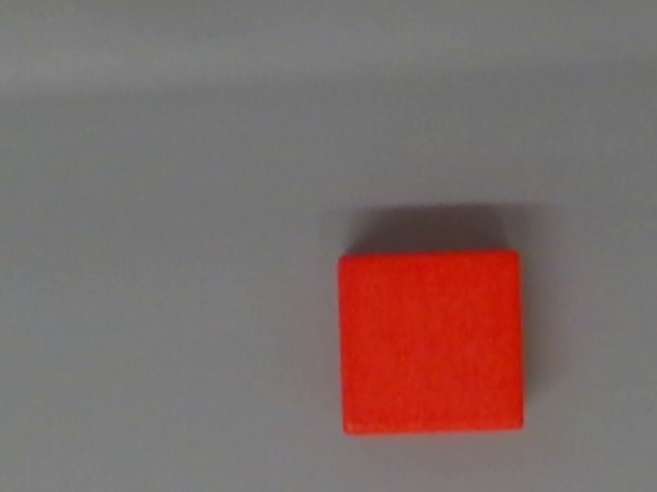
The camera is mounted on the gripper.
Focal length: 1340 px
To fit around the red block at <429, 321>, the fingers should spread 4 centimeters.
